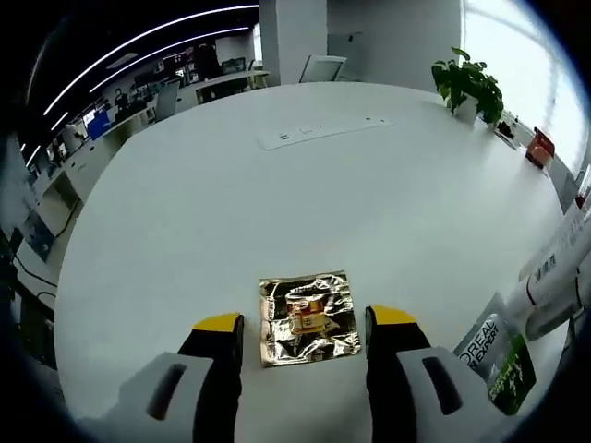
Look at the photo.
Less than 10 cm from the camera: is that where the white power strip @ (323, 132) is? No
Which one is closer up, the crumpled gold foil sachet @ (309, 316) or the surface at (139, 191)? The crumpled gold foil sachet @ (309, 316)
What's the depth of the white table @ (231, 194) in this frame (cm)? Around 21.0 cm
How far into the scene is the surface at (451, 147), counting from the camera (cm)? Around 30.1 cm
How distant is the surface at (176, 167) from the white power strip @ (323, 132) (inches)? Around 10.1 in
